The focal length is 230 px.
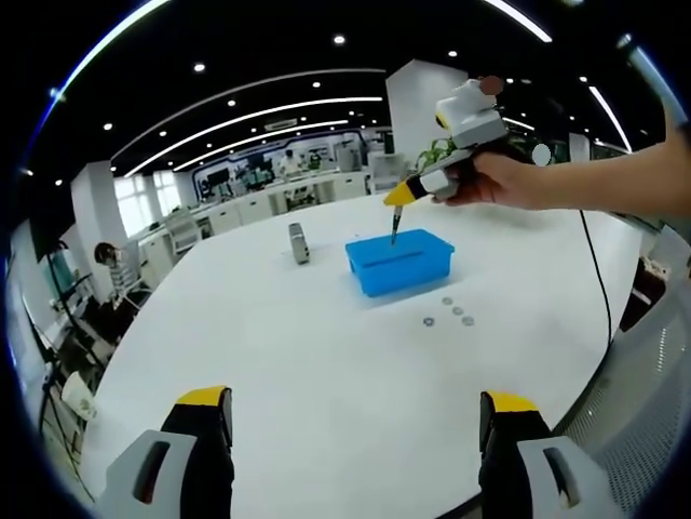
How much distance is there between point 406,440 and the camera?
6.40 inches

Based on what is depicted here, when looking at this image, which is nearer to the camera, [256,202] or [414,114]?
[256,202]

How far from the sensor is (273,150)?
4619 mm

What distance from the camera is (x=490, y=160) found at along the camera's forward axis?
0.19 m

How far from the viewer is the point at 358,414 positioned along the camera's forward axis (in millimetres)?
193

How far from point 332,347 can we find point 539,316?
0.30 meters

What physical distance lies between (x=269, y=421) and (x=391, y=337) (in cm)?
17.6

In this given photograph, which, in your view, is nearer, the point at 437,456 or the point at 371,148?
the point at 437,456

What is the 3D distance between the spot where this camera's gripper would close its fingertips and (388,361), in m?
0.14

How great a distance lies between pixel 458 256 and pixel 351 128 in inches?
223.72

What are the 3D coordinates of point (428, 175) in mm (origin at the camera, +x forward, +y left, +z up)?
(227, -78, 117)

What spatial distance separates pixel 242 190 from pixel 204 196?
1.04 metres

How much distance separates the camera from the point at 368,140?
15.977ft

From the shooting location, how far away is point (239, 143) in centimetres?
428.0

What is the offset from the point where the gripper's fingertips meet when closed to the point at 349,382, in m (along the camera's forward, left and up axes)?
(0.113, 0.013, -0.050)

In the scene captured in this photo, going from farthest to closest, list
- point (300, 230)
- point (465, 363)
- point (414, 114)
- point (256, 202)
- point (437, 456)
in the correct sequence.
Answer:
point (414, 114) → point (256, 202) → point (300, 230) → point (465, 363) → point (437, 456)

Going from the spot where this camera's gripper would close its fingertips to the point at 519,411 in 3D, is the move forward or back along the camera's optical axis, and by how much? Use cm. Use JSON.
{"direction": "back", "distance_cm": 5.0}

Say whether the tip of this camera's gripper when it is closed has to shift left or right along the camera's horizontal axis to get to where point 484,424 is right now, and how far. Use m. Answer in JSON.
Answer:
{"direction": "right", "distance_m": 0.051}

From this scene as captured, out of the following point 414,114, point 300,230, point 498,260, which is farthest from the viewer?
point 414,114

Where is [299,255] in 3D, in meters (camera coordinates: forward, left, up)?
(0.487, 0.128, 0.055)

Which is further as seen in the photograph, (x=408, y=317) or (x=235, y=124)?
(x=235, y=124)

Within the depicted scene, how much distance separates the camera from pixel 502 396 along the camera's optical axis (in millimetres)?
79

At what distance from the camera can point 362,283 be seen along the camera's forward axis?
1.150 feet

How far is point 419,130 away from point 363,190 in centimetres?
139.0

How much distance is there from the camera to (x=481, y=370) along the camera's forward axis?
0.21 metres

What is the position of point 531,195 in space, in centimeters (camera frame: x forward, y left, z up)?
(17.9, -18.6, 9.2)

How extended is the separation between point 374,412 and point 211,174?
6.09 m
